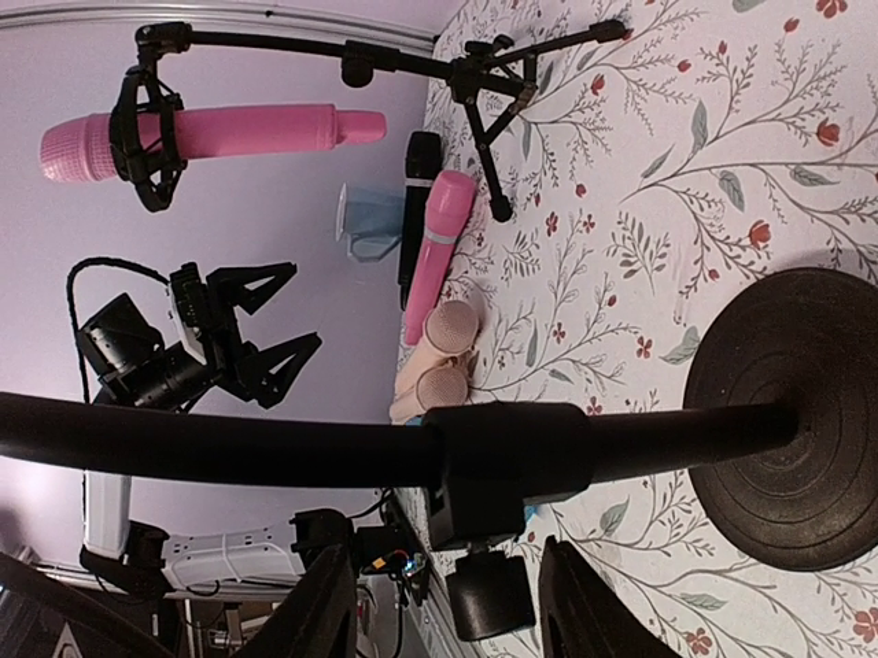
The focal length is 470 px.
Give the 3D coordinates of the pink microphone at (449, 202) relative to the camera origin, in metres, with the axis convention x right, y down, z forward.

(0.009, -0.121, 0.444)

